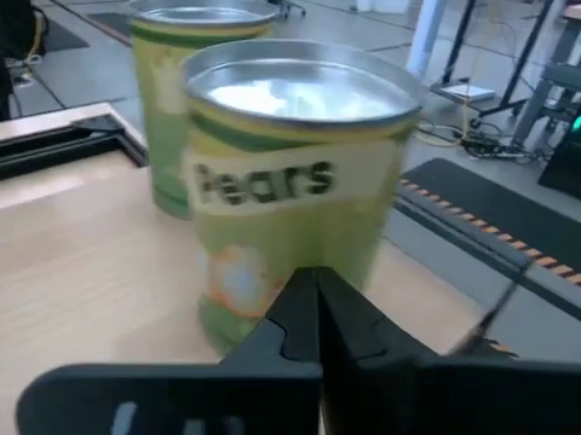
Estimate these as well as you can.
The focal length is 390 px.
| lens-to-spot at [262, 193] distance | 4 inches |
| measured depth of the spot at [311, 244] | 4 inches |
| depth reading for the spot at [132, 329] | 5 inches |
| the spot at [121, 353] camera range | 5 inches |
